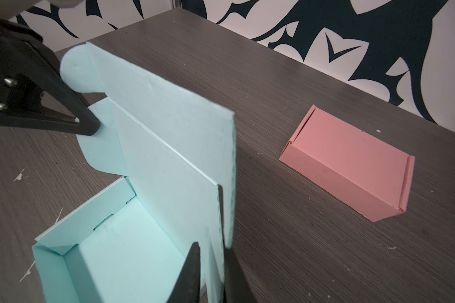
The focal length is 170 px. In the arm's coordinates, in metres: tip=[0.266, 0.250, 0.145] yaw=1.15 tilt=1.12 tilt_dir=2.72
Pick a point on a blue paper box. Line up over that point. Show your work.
Blue paper box: pixel (163, 147)
Where the gripper would land: (214, 249)
Gap right in the image ≈ -0.031 m
Gap up in the image ≈ 0.047 m
Image right, in the arm's axes = (cos(yaw), sin(yaw)) = (cos(1.15), sin(1.15)) = (0.408, 0.913)
Image up, in the arm's axes = (-sin(yaw), cos(yaw)) = (-0.913, 0.408)
Move = gap right · image right + gap up · image up = -0.031 · (0.408, 0.913) + 0.047 · (-0.913, 0.408) = (-0.056, -0.009) m
New position = tip + move = (0.266, 0.250) + (-0.056, -0.009) = (0.210, 0.241) m
Length of the move = √((-0.056)² + (-0.009)²) = 0.057 m
Lined up before the move (within 0.02 m)? 0.057 ≥ 0.02, so no
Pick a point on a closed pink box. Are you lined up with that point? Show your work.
Closed pink box: pixel (348, 167)
Where the gripper would land: (214, 249)
Gap right in the image ≈ 0.185 m
Gap up in the image ≈ 0.111 m
Image right, in the arm's axes = (cos(yaw), sin(yaw)) = (cos(1.15), sin(1.15)) = (0.408, 0.913)
Image up, in the arm's axes = (-sin(yaw), cos(yaw)) = (-0.913, 0.408)
Move = gap right · image right + gap up · image up = 0.185 · (0.408, 0.913) + 0.111 · (-0.913, 0.408) = (-0.026, 0.214) m
New position = tip + move = (0.266, 0.250) + (-0.026, 0.214) = (0.240, 0.464) m
Length of the move = √((-0.026)² + 0.214²) = 0.216 m
Lined up (within 0.02 m)? 0.216 ≥ 0.02, so no
